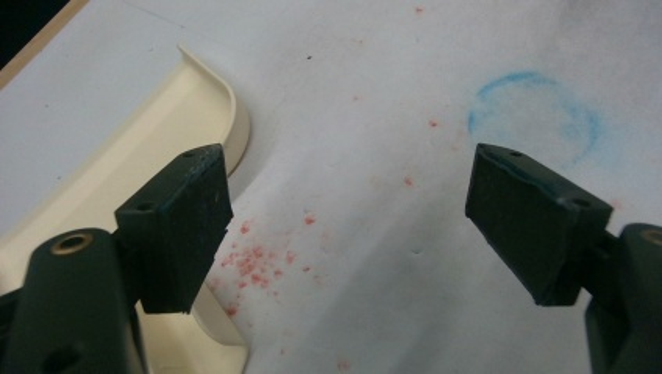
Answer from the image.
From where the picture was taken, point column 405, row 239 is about 5.2 inches away.
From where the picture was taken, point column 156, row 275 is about 2.9 inches away.
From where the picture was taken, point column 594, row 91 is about 5.2 inches away.
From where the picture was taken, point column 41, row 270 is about 2.4 inches away.
